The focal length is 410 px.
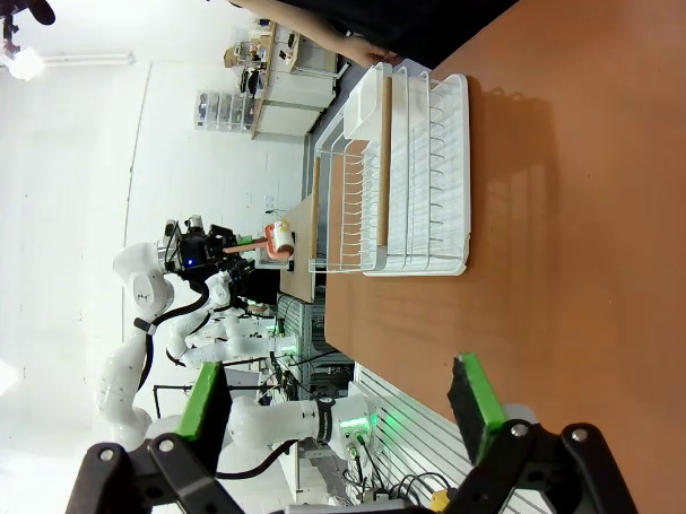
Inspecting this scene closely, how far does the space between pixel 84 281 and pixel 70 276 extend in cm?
14.5

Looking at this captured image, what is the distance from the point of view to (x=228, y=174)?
373.5 cm

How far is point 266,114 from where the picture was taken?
3727 mm

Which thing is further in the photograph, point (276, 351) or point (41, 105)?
point (41, 105)

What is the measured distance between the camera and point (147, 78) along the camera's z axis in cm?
347.9

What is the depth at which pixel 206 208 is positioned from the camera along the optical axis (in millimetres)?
3633

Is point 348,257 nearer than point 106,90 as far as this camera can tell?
Yes

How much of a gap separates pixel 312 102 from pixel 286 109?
10.24 inches

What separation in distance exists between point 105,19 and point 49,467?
13.862 feet

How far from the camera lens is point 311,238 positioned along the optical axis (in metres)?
2.102

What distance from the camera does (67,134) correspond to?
3.154 m

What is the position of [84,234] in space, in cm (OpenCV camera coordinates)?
(-233.9, -21.5, 318.8)

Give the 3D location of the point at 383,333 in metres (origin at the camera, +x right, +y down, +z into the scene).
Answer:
(0.092, 0.173, 0.908)

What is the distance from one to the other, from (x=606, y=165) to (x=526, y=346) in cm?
23.4

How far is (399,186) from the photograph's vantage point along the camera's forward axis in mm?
746

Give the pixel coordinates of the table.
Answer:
(549, 245)

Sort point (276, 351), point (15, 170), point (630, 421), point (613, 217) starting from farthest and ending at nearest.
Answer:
point (15, 170)
point (276, 351)
point (613, 217)
point (630, 421)

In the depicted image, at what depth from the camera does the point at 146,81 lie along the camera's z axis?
3.477 m
